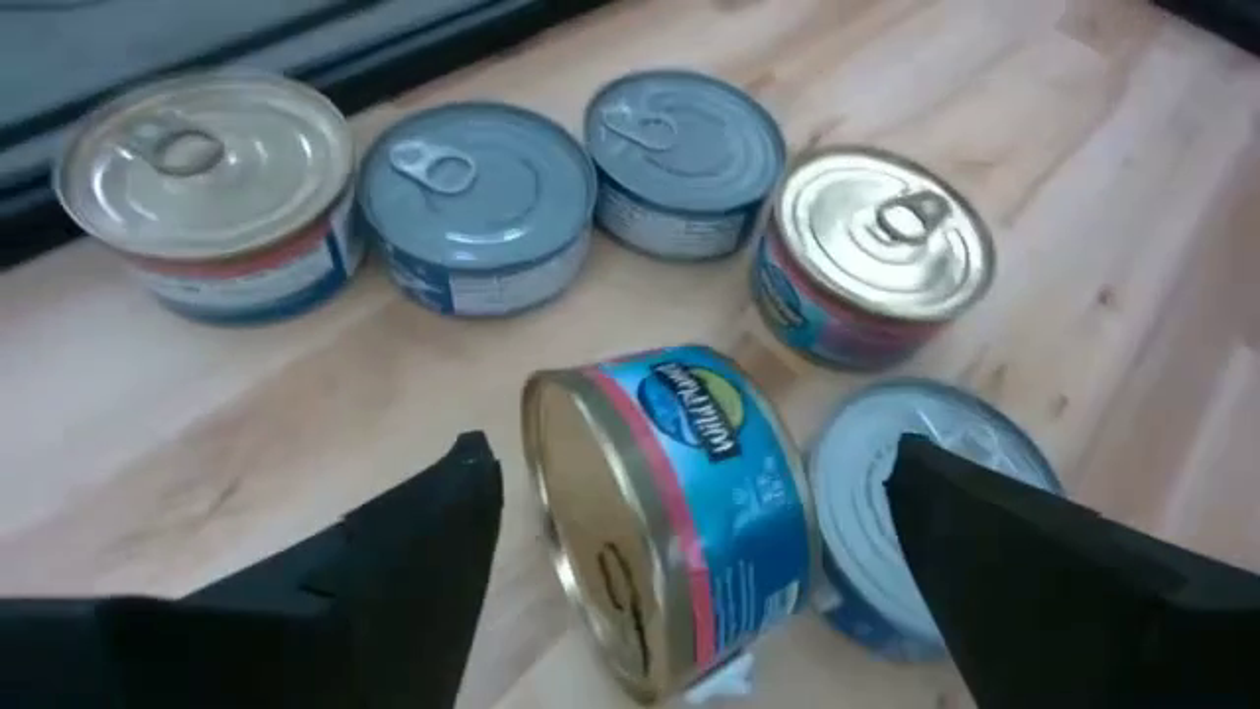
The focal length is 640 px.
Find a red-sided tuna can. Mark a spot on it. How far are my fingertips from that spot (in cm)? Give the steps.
Where the fingertips would meet: pixel (695, 472), depth ≈ 11.0 cm
Red-sided tuna can: pixel (873, 266), depth ≈ 23.2 cm
Ahead = object depth - fingertip depth = 23.2 - 11.0 = 12.2 cm
Right of the fingertips ≈ 7.6 cm
Down from the fingertips ≈ -5.3 cm
Straight-line distance = sqrt(ahead^2 + right^2 + down^2) = sqrt(12.2^2 + 7.6^2 + (-5.3)^2) = 15.3 cm
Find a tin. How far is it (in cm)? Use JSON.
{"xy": [684, 140], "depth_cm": 26.9}
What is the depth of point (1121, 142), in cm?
37.4
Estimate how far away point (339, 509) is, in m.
0.200
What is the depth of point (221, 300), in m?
0.210
